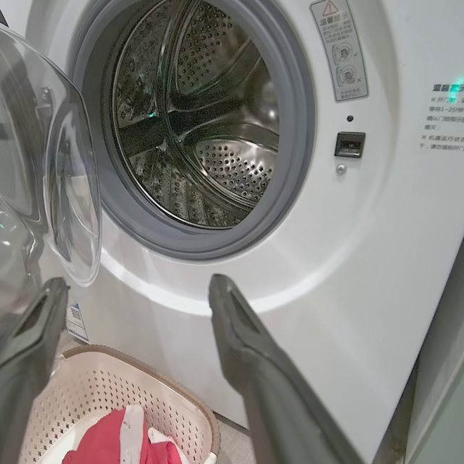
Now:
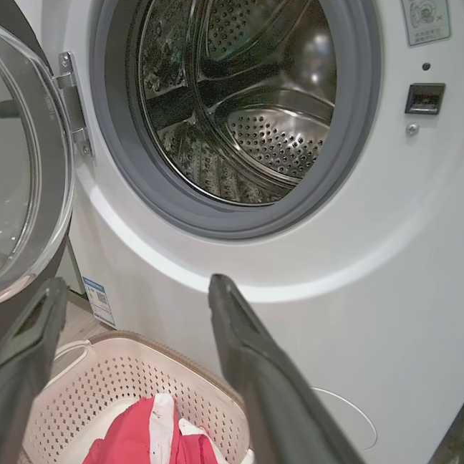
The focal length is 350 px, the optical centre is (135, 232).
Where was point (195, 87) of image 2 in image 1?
[165, 117]
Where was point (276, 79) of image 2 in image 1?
[238, 113]
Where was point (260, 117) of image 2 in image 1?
[225, 146]
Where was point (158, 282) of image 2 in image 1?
[130, 298]
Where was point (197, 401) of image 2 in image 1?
[165, 411]
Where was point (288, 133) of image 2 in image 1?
[250, 162]
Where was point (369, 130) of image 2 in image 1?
[307, 168]
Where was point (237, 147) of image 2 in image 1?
[204, 172]
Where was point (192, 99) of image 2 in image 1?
[164, 128]
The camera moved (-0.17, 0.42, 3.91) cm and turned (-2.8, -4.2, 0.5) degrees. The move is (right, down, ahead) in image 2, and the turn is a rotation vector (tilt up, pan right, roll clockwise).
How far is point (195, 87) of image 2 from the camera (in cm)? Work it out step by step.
Same point in image 1: (165, 117)
Lens distortion: small
Corrected for the turn = (165, 117) rotated by (2.8, 4.2, -0.5) degrees = (191, 96)
Disparity in y = 96 - 87 = 9 px, too small to triangulate
Depth ≈ 70.0 cm
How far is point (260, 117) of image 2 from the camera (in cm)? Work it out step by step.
Same point in image 1: (225, 146)
Lens distortion: small
Corrected for the turn = (225, 146) rotated by (2.8, 4.2, -0.5) degrees = (254, 125)
Disparity in y = 125 - 117 = 8 px, too small to triangulate
Depth ≈ 70.4 cm
